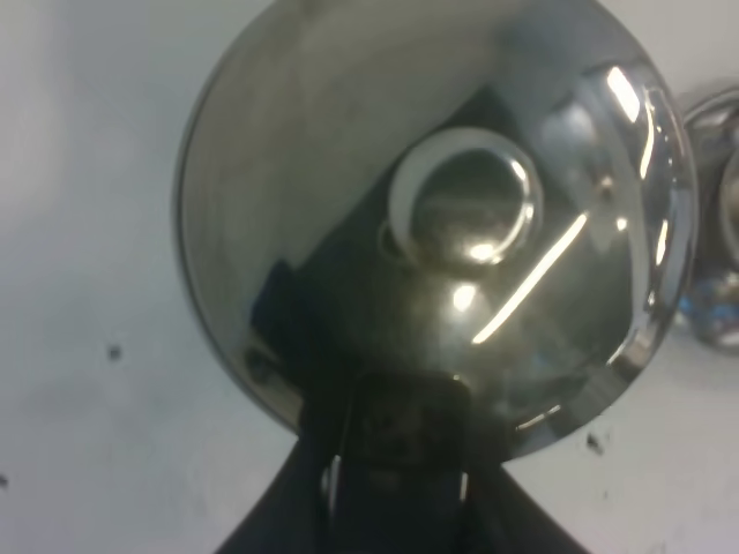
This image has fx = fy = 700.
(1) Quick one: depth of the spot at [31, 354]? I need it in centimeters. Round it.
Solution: 25 centimeters
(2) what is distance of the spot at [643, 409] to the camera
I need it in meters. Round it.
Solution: 0.24 meters
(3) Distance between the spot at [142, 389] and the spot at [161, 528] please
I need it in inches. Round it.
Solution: 2 inches
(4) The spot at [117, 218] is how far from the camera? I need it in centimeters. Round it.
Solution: 25 centimeters
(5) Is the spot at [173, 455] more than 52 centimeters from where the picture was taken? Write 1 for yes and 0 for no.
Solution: 0
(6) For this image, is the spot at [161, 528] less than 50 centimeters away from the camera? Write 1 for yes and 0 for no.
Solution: 1
